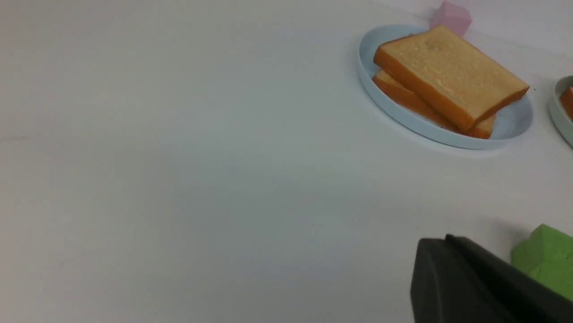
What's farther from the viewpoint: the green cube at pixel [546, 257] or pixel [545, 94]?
pixel [545, 94]
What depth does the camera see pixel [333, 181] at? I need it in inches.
11.9 in
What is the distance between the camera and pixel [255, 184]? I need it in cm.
28.2 cm
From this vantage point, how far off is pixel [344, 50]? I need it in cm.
43.8 cm
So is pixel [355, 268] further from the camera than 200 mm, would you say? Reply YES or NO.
YES
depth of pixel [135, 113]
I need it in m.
0.300 m
